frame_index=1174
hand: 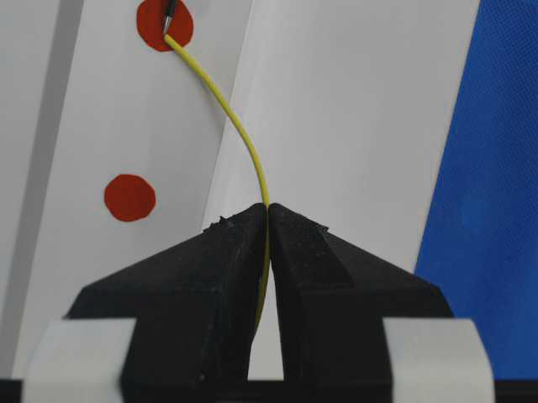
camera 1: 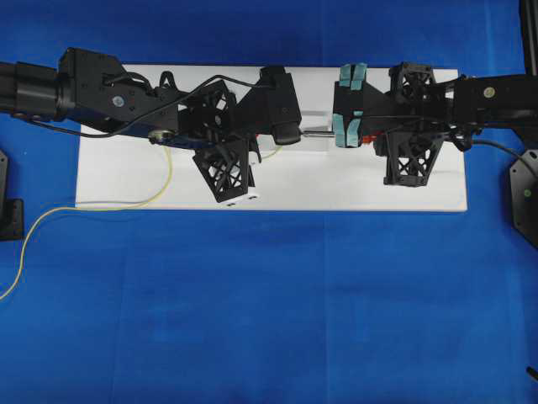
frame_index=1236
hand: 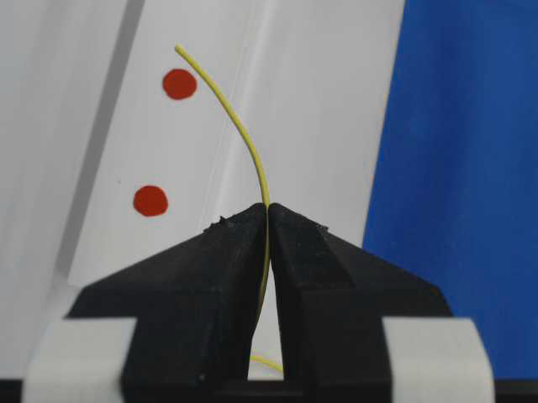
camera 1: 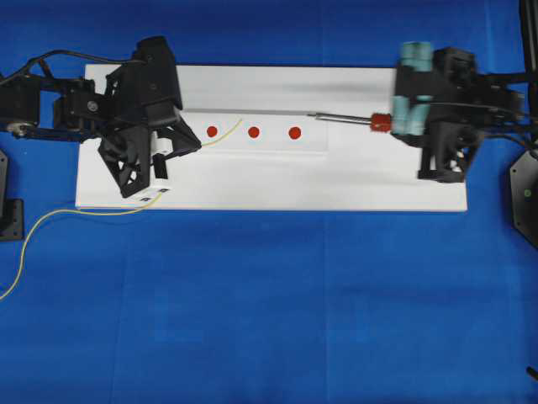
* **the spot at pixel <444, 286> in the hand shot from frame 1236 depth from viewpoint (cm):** 29.8
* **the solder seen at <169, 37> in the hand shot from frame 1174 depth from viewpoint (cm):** 16.6
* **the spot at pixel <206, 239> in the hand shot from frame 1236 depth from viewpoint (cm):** 11.0
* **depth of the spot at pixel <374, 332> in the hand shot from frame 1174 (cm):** 6.9
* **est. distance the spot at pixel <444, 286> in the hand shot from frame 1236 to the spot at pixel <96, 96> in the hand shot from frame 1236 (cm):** 21.7
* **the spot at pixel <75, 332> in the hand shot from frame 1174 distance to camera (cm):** 6.9
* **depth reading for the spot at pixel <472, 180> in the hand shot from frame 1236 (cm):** 30.9
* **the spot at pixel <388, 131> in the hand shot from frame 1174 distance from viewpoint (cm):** 21.1
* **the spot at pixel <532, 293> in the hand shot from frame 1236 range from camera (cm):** 29.7
